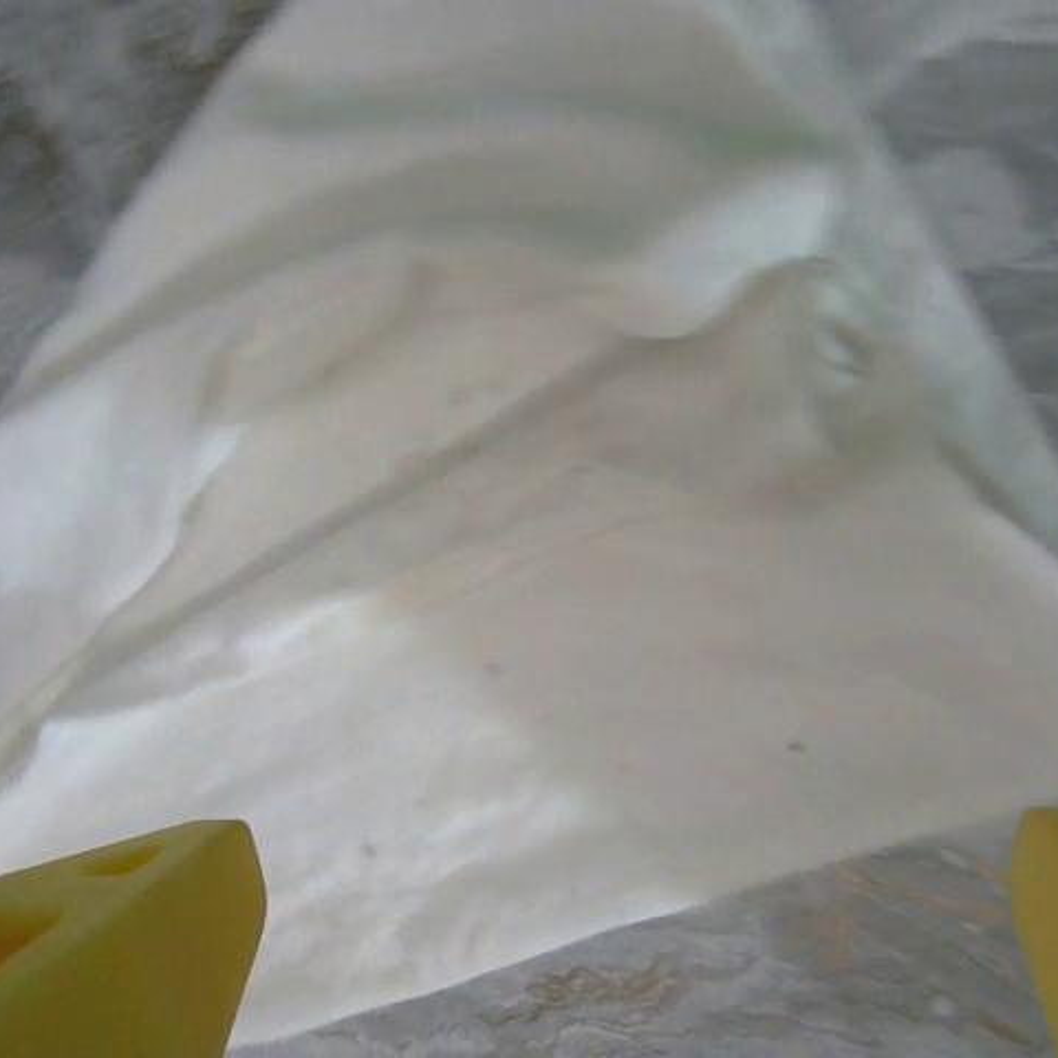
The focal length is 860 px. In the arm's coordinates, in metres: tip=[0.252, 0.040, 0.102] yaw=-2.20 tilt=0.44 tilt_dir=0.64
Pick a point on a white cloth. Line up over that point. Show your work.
White cloth: at (430, 519)
Spot straight below the gripper: (816, 576)
Gap right in the image: about -0.091 m
Gap up in the image: about 0.003 m
Image right, in the arm's axes = (cos(yaw), sin(yaw)) = (cos(-2.20), sin(-2.20)) = (-0.589, -0.808)
Image up, in the arm's axes = (-sin(yaw), cos(yaw)) = (0.808, -0.589)
Move = gap right * image right + gap up * image up = -0.091 * (-0.589, -0.808) + 0.003 * (0.808, -0.589) = (0.056, 0.072) m
Goal = tip + move = (0.252, 0.040) + (0.056, 0.072) = (0.308, 0.112) m
Distance to move = sqrt(0.056^2 + 0.072^2) = 0.091 m
Already lined up (within 0.02 m)? 0.091 >= 0.02, so no
